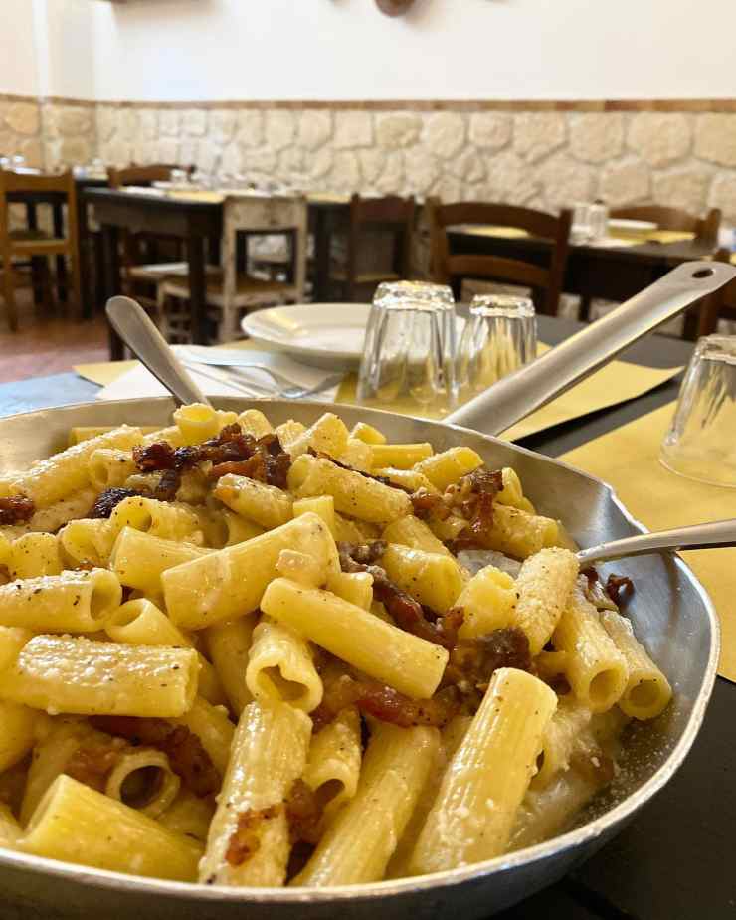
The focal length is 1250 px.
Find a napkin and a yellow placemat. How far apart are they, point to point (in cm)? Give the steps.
Napkin: at (217, 379), depth ≈ 87.8 cm
Yellow placemat: at (547, 416), depth ≈ 87.0 cm
Offset across the image ≈ 23.3 cm
Depth offset = 87.8 - 87.0 = 0.8 cm
Distance = sqrt(offset across the image^2 + depth offset^2) = sqrt(23.3^2 + 0.8^2) = 23.3 cm
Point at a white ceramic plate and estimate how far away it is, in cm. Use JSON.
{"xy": [316, 331], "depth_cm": 101.6}
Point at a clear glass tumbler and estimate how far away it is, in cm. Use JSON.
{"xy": [411, 346], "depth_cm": 88.7}
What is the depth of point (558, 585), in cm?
60.0
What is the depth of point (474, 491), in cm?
65.0
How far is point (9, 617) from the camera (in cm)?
55.5
